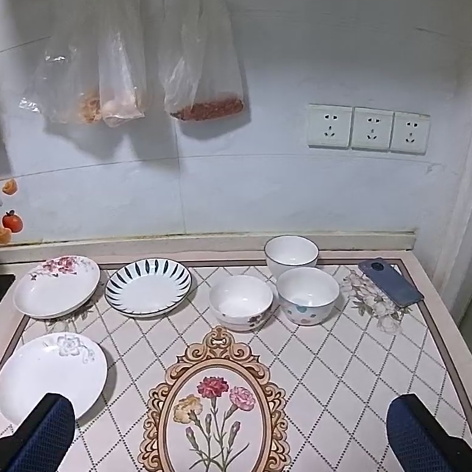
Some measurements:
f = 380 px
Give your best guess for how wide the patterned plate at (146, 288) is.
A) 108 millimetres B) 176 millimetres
B
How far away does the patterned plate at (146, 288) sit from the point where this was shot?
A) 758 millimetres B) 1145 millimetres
A
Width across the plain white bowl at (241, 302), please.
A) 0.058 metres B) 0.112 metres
B
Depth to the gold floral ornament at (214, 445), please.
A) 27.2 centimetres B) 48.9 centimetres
B
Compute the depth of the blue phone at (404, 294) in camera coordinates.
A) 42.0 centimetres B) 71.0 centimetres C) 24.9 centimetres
B
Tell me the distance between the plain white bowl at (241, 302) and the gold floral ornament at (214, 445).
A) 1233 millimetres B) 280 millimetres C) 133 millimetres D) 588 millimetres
B
